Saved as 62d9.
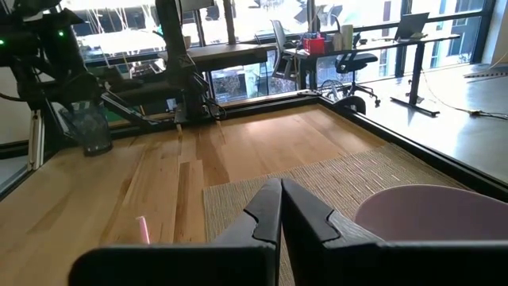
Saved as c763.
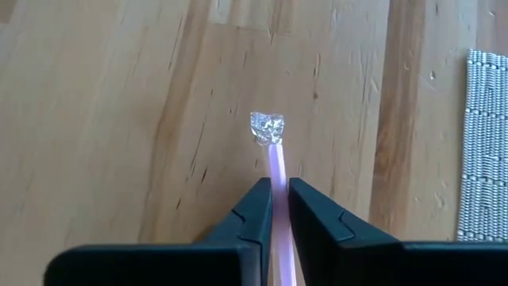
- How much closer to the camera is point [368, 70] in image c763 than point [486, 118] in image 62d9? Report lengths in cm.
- 254 cm
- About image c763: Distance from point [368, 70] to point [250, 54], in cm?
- 6 cm
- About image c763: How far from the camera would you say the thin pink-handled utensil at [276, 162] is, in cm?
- 11 cm
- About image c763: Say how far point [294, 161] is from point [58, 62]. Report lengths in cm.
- 12 cm
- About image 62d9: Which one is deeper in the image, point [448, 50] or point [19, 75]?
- Point [448, 50]
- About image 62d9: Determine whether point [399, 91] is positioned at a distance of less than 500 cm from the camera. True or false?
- True
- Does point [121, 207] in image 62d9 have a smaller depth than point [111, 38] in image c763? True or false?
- False
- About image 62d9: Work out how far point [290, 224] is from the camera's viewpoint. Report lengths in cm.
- 9 cm
